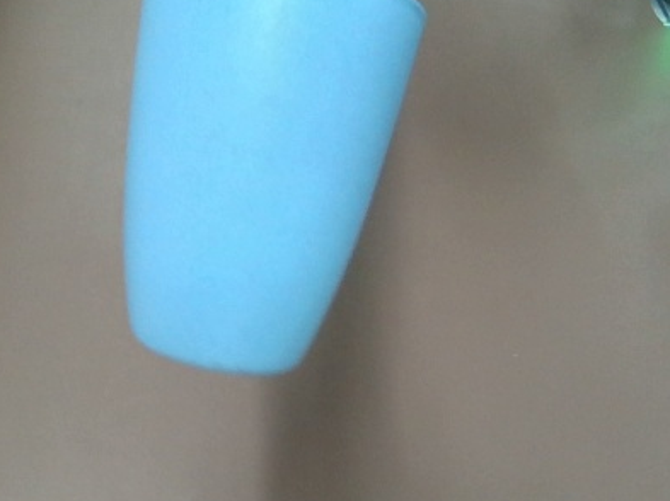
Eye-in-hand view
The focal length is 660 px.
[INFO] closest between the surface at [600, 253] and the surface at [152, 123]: the surface at [152, 123]
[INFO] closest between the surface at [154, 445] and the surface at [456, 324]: the surface at [154, 445]
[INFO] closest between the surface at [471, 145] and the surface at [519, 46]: the surface at [471, 145]
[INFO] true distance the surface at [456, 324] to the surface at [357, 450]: 0.149m
